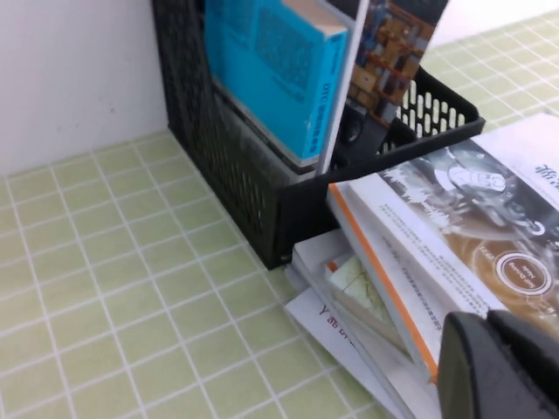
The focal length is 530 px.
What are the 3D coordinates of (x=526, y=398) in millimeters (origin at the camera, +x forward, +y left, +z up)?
(80, -37, -28)

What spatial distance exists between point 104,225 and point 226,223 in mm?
126

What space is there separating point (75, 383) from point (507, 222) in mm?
368

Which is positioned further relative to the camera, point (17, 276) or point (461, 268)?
point (17, 276)

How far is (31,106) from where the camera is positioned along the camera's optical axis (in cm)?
56.7

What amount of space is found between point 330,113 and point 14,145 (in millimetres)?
368

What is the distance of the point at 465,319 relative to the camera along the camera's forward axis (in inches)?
4.25

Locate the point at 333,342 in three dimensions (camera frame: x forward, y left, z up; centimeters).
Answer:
(43.6, -4.3, -10.5)

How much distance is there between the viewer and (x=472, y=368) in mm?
90

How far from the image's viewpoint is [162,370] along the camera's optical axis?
1.437 feet

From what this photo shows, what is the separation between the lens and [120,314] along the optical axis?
47.6 centimetres

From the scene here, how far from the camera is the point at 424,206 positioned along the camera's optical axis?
435mm

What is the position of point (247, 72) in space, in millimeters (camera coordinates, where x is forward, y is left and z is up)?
(463, 29, 123)

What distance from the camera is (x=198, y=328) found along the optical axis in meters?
0.47

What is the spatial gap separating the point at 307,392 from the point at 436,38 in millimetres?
626

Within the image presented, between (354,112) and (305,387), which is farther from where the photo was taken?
(354,112)

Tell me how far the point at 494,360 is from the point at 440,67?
2.527 ft

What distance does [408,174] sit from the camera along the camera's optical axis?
462mm

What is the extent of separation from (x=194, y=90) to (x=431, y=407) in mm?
362

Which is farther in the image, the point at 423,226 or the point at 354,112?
the point at 354,112

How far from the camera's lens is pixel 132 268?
1.684 ft
